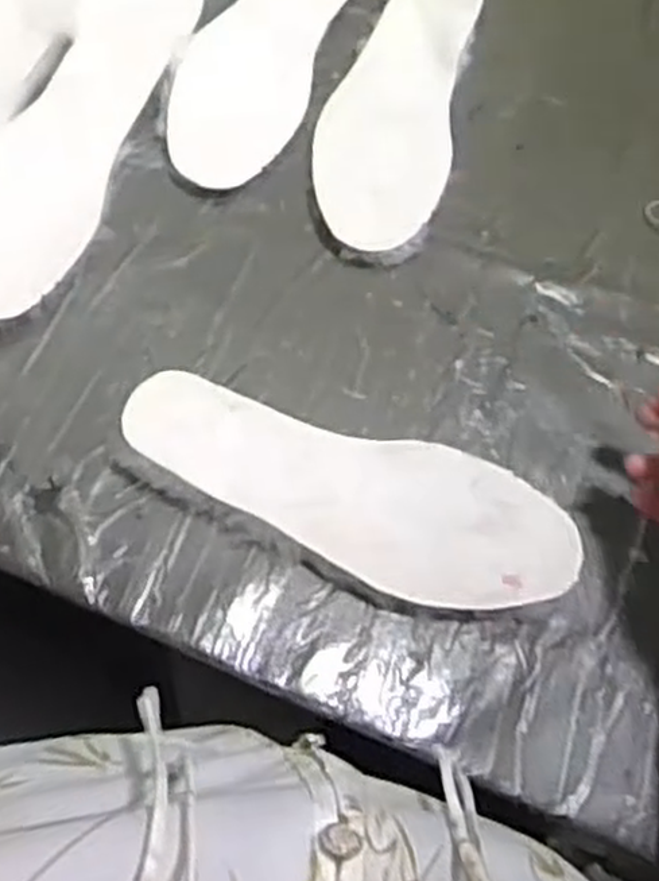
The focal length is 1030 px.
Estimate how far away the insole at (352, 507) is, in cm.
58.6
